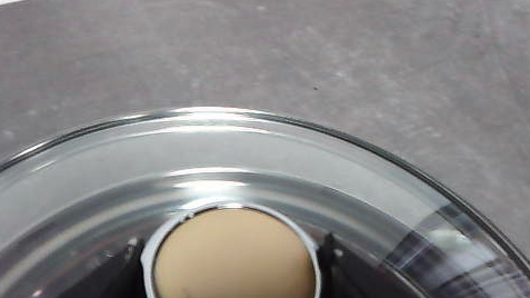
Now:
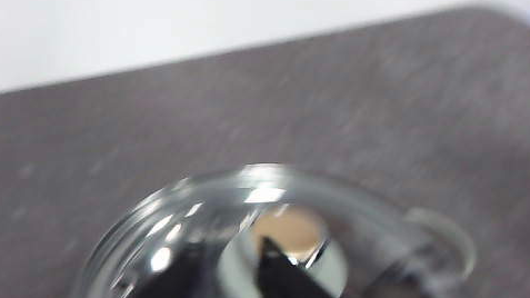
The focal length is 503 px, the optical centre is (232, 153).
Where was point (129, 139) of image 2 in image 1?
[57, 91]
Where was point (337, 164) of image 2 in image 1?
[332, 121]
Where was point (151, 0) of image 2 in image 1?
out of view
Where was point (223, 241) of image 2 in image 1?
hidden
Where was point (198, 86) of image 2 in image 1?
[151, 16]
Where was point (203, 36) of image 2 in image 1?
out of view
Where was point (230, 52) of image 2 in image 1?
out of view
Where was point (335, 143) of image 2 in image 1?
[328, 93]
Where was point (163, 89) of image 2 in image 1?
[106, 21]
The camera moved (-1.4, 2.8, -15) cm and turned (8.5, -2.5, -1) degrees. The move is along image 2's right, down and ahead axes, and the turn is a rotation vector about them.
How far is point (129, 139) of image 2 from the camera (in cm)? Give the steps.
In image 1: (57, 91)
Lens distortion: small
Without the rotation = (57, 91) rotated by (-8.5, 2.5, 1) degrees = (83, 163)
Parallax in x = 83 - 129 = -46 px
Pixels from centre = 83 - 232 = -149 px
Depth = (focal length × move right - pixels from centre × move ahead) / parallax = (503 × (-1.4) - (-149) × (-15)) / (-46) = (-704.2 - 2235) / (-46) = -2939.2 / (-46) = 63.9 cm
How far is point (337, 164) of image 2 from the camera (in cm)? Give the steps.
In image 1: (332, 121)
Lens distortion: small
Without the rotation = (332, 121) rotated by (-8.5, 2.5, 1) degrees = (355, 198)
Parallax in y = 198 - 164 = 34 px
Pixels from centre = 198 - 153 = 45 px
Depth = (focal length × move down - pixels from centre × move ahead) / parallax = (503 × 2.8 - 45 × (-15)) / 34 = (1408.4 - (-675)) / 34 = 2083.4 / 34 = 61.3 cm
